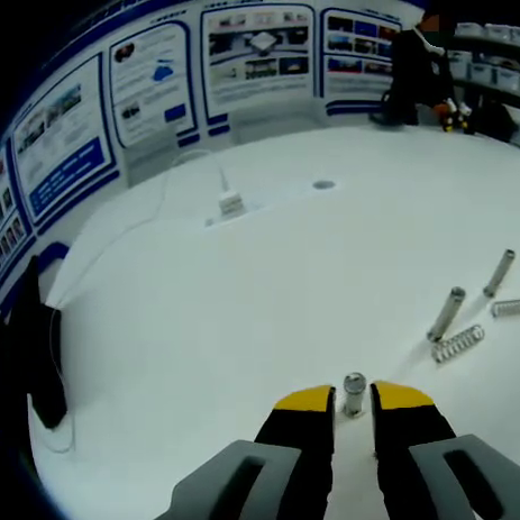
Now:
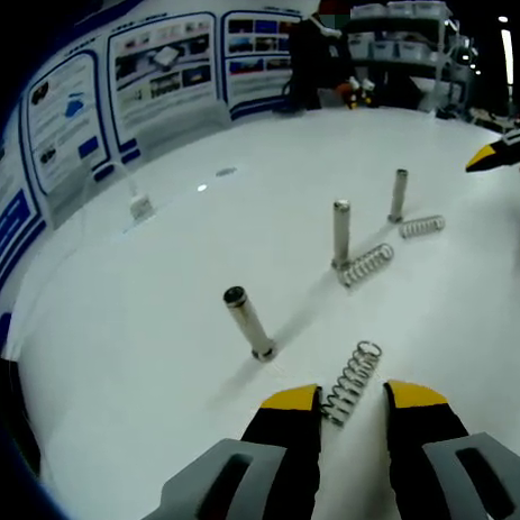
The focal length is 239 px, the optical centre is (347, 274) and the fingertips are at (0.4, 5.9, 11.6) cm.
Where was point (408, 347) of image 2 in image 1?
[476, 422]
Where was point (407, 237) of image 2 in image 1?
[497, 316]
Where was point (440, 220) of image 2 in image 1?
out of view
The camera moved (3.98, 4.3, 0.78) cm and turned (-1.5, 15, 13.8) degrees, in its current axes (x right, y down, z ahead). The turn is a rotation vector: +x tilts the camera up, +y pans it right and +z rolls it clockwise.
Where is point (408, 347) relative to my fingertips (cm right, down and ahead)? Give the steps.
In image 1: (476, 422)
Lens distortion: too large to triangulate
Depth by eye ≈ 14.8 cm
Right of the camera ≈ 4.0 cm
Down from the camera ≈ 4.8 cm
From the fingertips = (right, down, depth) - fingertips = (4.0, 4.8, 14.8) - (0.4, 5.9, 11.6) = (3.6, -1.1, 3.2) cm
Between the fingers? no
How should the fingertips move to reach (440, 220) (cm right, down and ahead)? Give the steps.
In image 1: out of view, so can't triangulate
Depth by eye ≈ 24.0 cm
Right of the camera ≈ 10.1 cm
Down from the camera ≈ -5.8 cm
From the fingertips = (right, down, depth) - fingertips = (10.1, -5.8, 24.0) - (0.4, 5.9, 11.6) = (9.7, -11.7, 12.4) cm
Between the fingers? no
